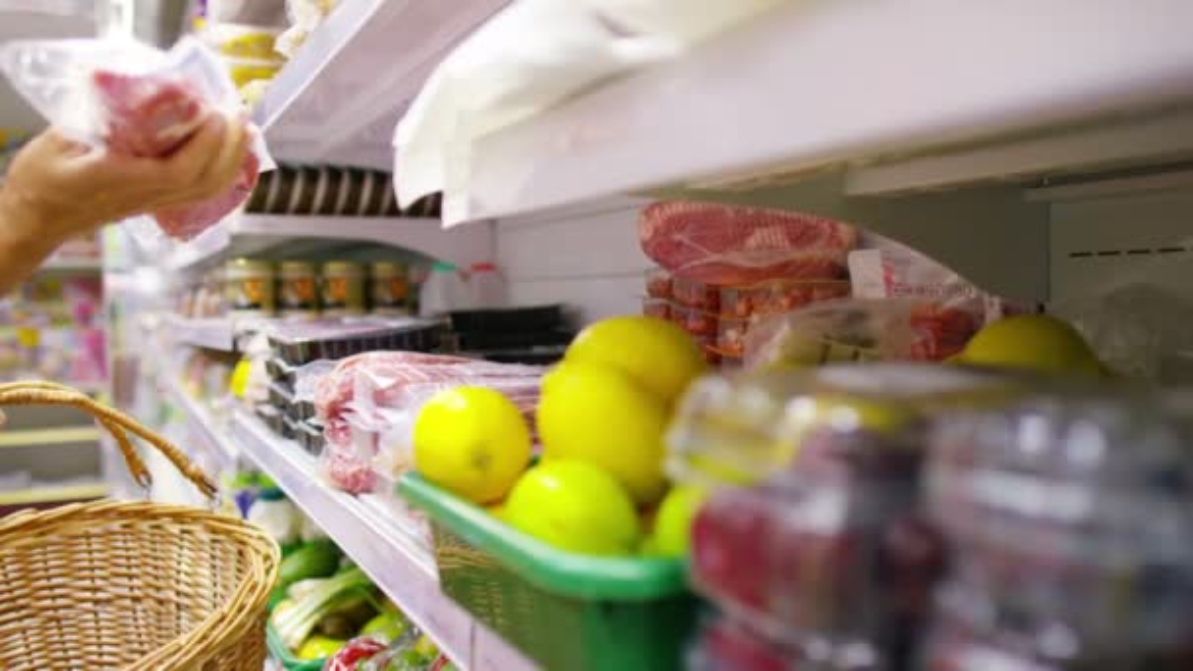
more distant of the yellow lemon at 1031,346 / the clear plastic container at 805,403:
The yellow lemon
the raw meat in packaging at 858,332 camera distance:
34.3in
